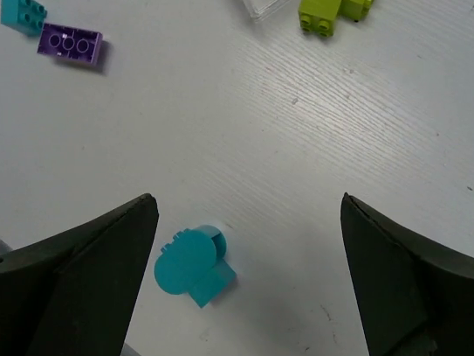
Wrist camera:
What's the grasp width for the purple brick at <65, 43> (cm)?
3.2 centimetres
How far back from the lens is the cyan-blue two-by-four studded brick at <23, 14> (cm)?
33.3 centimetres
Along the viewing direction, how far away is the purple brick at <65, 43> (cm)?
33.2 centimetres
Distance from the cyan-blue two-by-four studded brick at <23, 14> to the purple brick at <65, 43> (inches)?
2.0 inches
